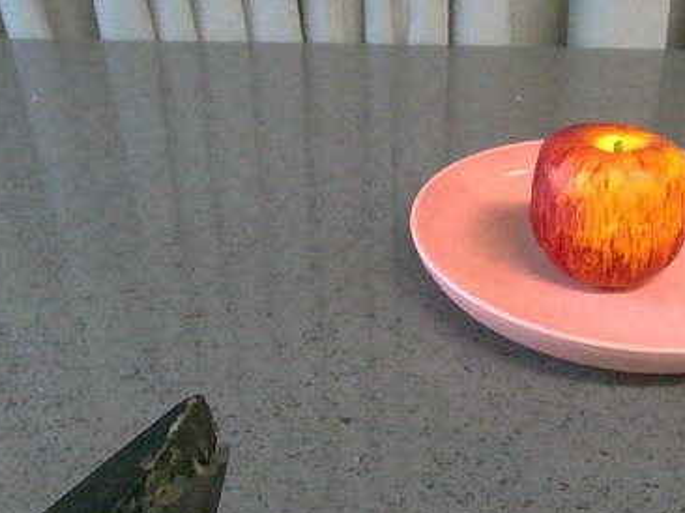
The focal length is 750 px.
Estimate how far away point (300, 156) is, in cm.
47.8
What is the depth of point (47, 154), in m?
0.48
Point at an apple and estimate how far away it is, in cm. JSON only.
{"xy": [612, 182], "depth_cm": 29.9}
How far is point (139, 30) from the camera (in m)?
0.71
